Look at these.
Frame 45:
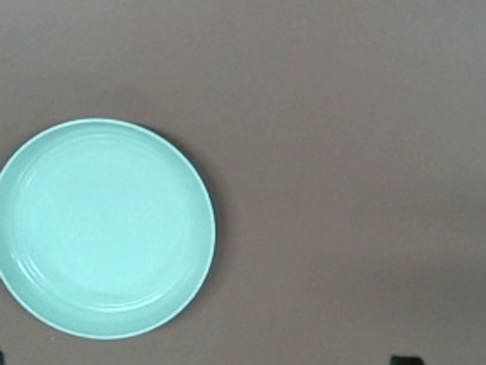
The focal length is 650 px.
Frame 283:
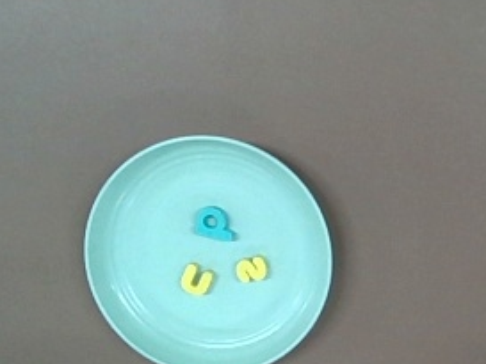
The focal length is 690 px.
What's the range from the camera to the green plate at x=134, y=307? 59.3cm.
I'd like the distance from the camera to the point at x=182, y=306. 58.9cm.
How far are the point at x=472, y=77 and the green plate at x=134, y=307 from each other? 33.5cm.
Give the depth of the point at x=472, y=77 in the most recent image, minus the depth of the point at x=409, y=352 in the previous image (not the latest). -9.2cm.
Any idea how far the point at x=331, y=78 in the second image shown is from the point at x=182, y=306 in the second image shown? 22.6cm.
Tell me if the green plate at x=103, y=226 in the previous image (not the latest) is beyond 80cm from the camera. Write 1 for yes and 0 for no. 0
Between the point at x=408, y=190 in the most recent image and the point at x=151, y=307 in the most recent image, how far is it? 23.6cm.
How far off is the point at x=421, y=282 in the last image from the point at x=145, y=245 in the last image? 23.0cm.
